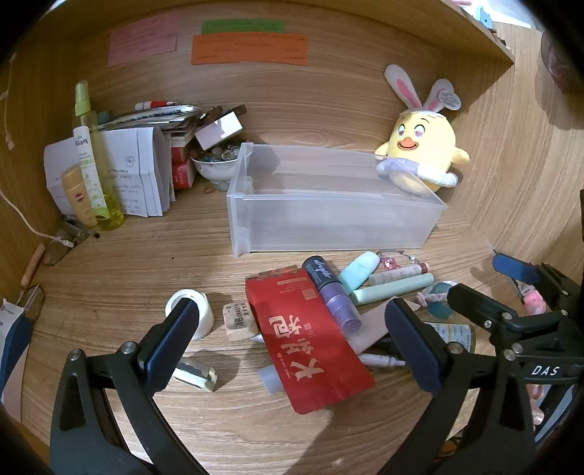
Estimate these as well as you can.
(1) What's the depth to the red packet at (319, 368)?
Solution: 12.3 cm.
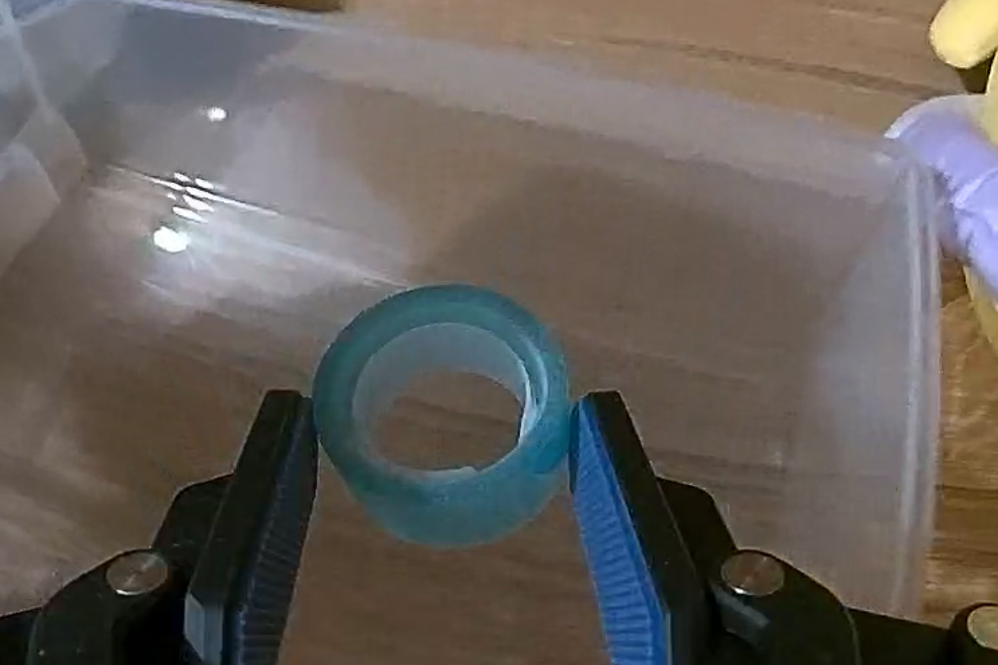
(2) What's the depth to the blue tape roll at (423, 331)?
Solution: 12.9 cm.
